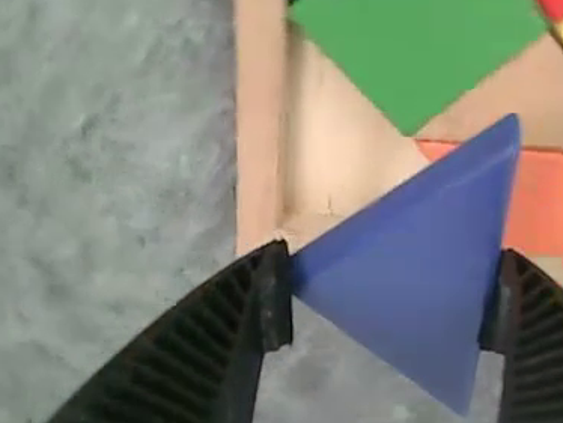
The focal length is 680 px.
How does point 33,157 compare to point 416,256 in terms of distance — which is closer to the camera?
point 416,256

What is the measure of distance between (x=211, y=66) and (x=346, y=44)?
3.1 centimetres

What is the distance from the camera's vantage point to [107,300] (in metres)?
0.18

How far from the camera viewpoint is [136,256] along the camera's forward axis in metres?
0.18

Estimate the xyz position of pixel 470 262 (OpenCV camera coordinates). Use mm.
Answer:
(32, 9, 114)

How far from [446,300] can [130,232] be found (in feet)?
0.28

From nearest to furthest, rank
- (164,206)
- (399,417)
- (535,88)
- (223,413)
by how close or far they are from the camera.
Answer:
(223,413) < (535,88) < (164,206) < (399,417)

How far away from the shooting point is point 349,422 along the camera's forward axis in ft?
0.67

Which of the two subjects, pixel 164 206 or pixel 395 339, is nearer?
pixel 395 339

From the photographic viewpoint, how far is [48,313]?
0.19 m

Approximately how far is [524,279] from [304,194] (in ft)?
0.20

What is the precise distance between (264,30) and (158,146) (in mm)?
39

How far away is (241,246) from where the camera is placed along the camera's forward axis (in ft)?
0.55

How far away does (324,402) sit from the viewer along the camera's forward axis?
0.660ft

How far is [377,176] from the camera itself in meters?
0.16

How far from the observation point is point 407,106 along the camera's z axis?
14.5cm

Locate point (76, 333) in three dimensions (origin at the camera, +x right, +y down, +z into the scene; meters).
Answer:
(-0.054, 0.032, 0.191)

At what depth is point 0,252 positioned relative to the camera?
178 mm

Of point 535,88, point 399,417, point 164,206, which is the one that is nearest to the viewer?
point 535,88

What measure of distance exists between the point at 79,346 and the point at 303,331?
6.0 centimetres

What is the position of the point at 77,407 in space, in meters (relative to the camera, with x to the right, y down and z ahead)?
(-0.025, 0.024, 0.091)

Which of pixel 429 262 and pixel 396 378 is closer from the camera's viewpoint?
pixel 429 262

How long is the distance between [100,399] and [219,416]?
0.050 feet
